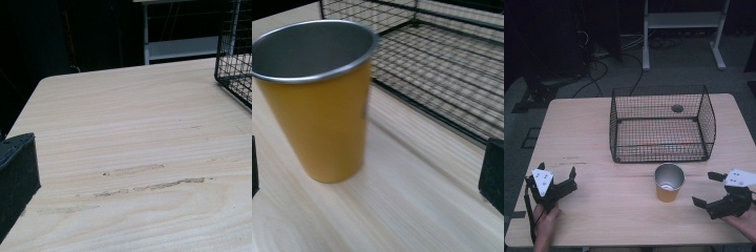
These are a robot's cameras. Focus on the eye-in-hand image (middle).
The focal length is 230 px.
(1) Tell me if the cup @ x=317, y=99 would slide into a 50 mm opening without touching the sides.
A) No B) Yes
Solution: A) No
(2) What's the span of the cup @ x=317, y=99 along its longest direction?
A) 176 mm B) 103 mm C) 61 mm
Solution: B) 103 mm
